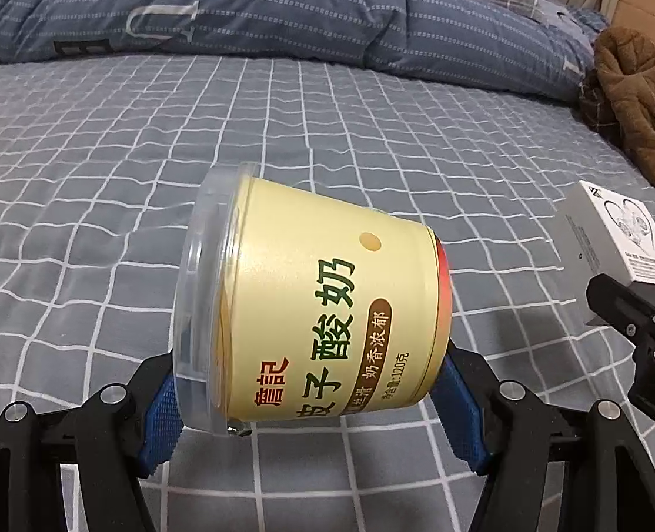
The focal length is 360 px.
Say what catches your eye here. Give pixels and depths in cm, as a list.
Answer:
- box [620, 240]: 13.5 cm
- pale yellow yogurt cup [308, 313]: 8.1 cm

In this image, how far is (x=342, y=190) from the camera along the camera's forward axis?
12.97 inches

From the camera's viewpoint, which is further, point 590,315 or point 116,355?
point 116,355

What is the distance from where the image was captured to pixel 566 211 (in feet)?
0.55

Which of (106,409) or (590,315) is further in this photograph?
(590,315)

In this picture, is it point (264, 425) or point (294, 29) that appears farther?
point (294, 29)

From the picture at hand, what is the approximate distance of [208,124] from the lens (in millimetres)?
393

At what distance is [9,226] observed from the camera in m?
0.22

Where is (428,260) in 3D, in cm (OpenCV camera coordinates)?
(2.8, -0.1, 9.7)

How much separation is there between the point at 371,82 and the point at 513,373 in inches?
21.84

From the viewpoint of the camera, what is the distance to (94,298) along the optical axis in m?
0.20

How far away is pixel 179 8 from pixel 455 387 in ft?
2.33

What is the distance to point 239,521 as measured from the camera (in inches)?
5.59

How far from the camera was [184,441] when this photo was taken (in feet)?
0.55

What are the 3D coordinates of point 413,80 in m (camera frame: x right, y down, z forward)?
(0.179, -0.371, 0.648)

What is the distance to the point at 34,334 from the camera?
172 millimetres

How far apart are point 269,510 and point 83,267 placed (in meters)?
0.20

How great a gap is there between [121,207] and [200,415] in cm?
24.9
